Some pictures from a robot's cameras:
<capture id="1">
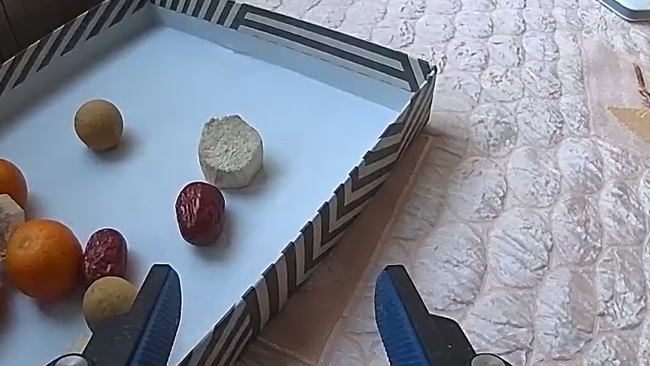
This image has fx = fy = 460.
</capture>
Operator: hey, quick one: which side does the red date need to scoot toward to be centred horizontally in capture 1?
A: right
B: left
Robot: A
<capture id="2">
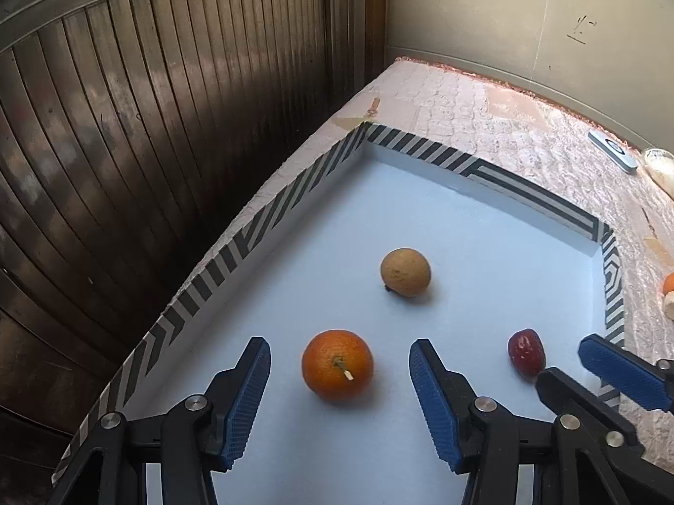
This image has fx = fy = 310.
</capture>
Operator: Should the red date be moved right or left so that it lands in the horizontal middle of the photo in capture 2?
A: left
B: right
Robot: A
